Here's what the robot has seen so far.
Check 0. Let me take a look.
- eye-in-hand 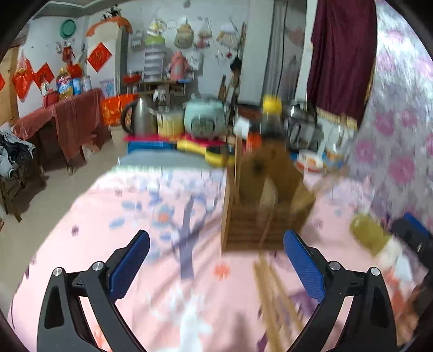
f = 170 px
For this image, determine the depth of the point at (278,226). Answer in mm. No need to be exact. 262 mm
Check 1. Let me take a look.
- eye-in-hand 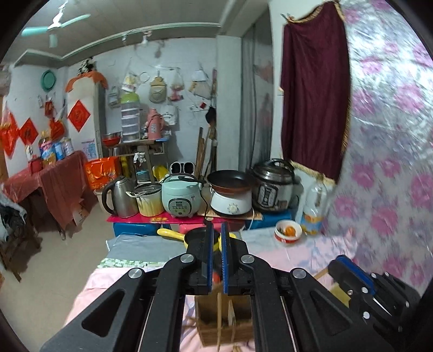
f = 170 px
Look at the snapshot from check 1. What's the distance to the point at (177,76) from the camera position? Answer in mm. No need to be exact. 1833 mm
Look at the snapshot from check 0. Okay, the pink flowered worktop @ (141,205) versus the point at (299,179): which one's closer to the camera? the point at (299,179)
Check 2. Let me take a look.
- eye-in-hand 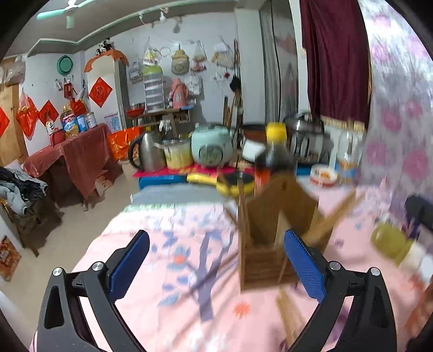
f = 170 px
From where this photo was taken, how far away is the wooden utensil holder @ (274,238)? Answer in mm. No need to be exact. 270 mm
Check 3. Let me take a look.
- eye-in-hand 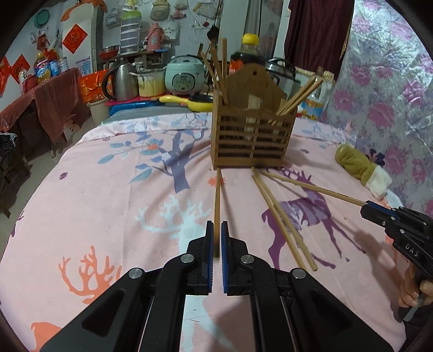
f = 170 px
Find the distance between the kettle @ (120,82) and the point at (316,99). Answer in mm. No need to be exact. 992 mm
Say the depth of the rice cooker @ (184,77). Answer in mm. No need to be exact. 682 mm
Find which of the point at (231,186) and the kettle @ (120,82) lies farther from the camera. the kettle @ (120,82)
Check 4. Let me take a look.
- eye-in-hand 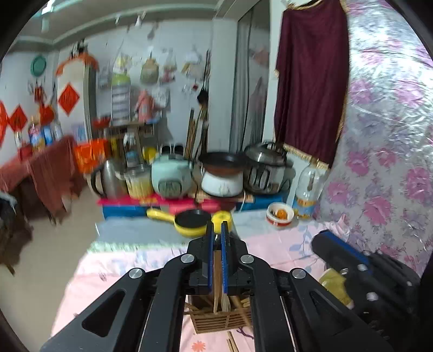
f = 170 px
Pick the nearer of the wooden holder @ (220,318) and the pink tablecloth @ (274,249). the wooden holder
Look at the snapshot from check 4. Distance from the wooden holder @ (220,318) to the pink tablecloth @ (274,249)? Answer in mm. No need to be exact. 339 mm
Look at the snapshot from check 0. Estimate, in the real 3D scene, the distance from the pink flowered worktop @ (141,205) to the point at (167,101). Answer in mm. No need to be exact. 1689 mm
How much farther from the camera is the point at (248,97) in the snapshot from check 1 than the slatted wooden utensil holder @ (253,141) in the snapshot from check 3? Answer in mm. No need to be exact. 1659 mm
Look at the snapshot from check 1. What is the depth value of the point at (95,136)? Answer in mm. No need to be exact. 1654 mm
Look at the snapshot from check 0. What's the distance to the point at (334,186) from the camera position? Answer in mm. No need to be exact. 533 mm
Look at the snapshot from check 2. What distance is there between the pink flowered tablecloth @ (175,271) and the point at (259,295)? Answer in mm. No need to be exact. 172 mm
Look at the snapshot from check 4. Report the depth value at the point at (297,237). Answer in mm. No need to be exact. 566 mm
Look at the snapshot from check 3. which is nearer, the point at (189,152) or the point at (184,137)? the point at (189,152)
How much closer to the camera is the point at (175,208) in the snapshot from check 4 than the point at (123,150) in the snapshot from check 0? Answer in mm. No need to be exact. 875 mm
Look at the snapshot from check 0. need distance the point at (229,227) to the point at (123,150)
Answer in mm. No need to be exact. 1835 mm
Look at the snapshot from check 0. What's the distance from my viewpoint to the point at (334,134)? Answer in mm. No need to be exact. 591 mm
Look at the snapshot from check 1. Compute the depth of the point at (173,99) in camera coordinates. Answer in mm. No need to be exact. 1959 mm
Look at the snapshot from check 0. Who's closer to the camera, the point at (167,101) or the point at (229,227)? the point at (229,227)
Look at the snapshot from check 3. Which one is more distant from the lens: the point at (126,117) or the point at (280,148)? the point at (126,117)
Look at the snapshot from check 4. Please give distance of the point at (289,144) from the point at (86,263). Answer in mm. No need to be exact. 1142 mm
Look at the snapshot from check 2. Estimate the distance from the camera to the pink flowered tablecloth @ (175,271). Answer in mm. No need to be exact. 302 mm
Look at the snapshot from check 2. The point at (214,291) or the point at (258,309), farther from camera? the point at (214,291)
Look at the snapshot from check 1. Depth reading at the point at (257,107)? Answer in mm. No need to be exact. 2054 mm
